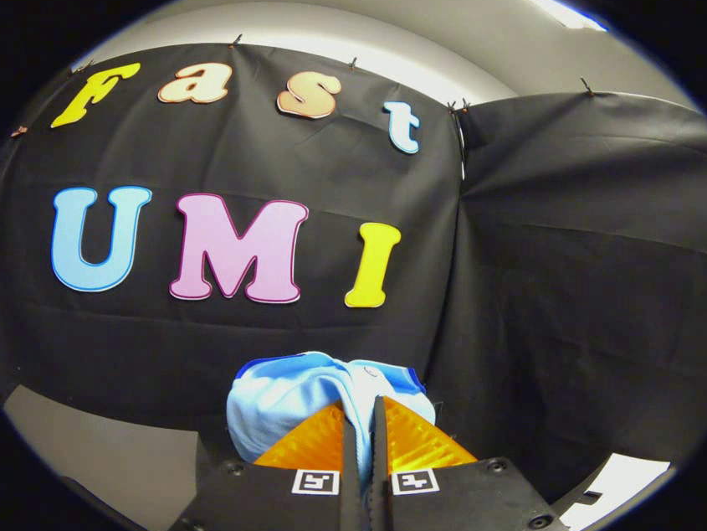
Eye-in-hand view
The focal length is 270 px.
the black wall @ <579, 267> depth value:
60.5 cm
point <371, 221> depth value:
85.1 cm
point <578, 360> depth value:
54.5 cm
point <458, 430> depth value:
81.3 cm
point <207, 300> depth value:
62.5 cm
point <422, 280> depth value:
94.7 cm
